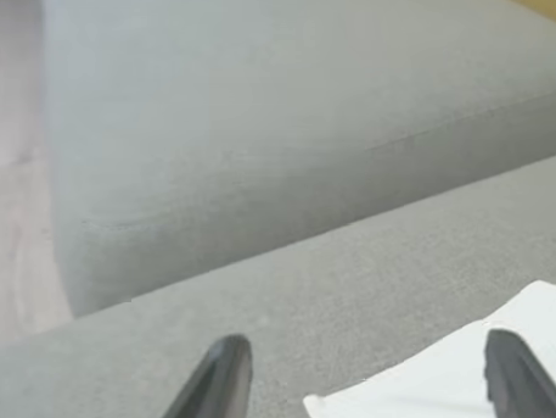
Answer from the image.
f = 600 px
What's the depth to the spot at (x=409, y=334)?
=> About 26.1 cm.
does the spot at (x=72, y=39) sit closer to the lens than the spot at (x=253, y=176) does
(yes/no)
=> No.
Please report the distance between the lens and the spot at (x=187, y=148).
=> About 51.9 cm.
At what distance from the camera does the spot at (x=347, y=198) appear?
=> About 49.7 cm.
